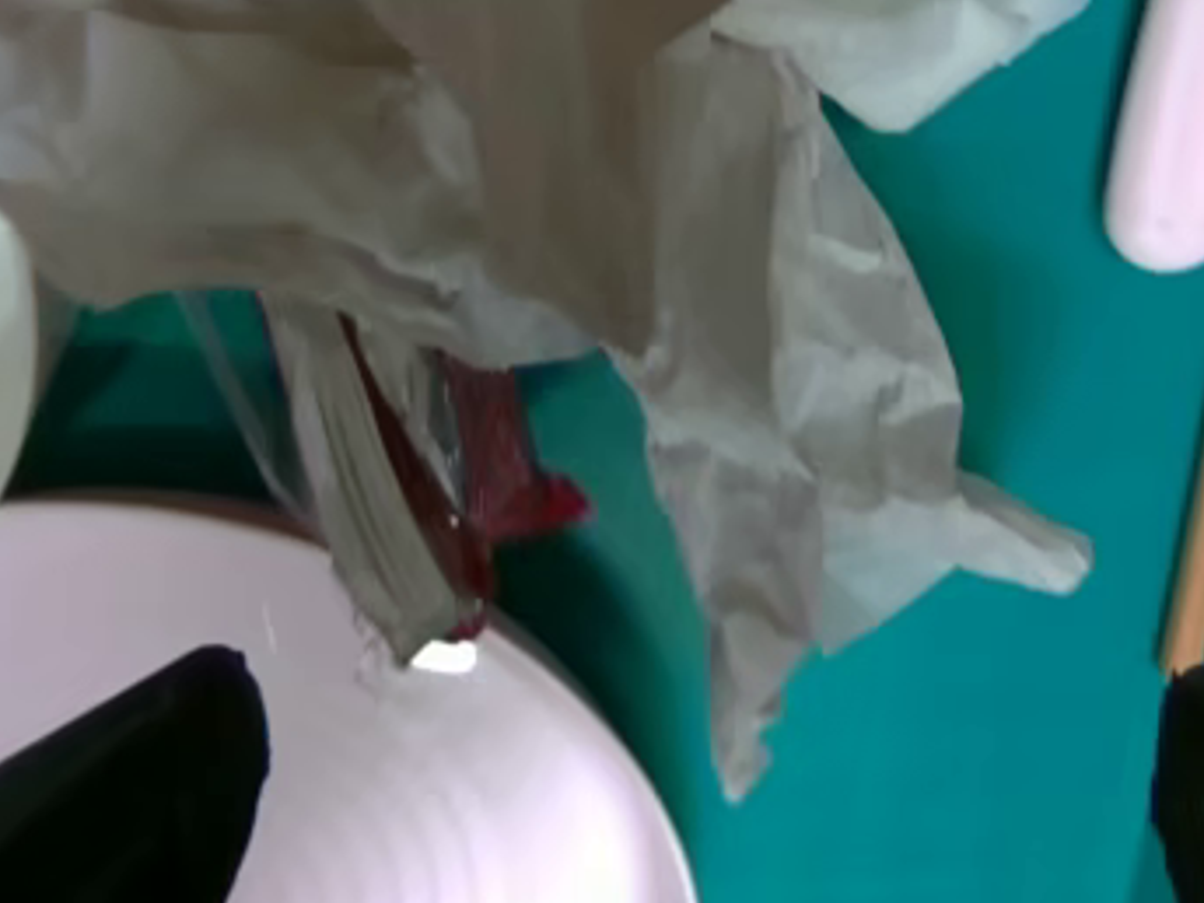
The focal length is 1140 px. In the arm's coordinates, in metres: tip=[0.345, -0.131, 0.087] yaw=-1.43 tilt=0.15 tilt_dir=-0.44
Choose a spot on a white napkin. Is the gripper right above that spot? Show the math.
White napkin: pixel (365, 92)
Going straight down, the gripper lands at: (677, 480)
Gap right in the image ~ -0.030 m
Gap up in the image ~ 0.047 m
Image right, in the arm's axes = (cos(yaw), sin(yaw)) = (cos(-1.43), sin(-1.43)) = (0.140, -0.990)
Image up, in the arm's axes = (-sin(yaw), cos(yaw)) = (0.990, 0.140)
Move = gap right * image right + gap up * image up = -0.030 * (0.140, -0.990) + 0.047 * (0.990, 0.140) = (0.042, 0.036) m
New position = tip + move = (0.345, -0.131) + (0.042, 0.036) = (0.387, -0.095) m
Distance to move = sqrt(0.042**2 + 0.036**2) = 0.055 m
Lined up (within 0.02 m)? 0.055 >= 0.02, so no
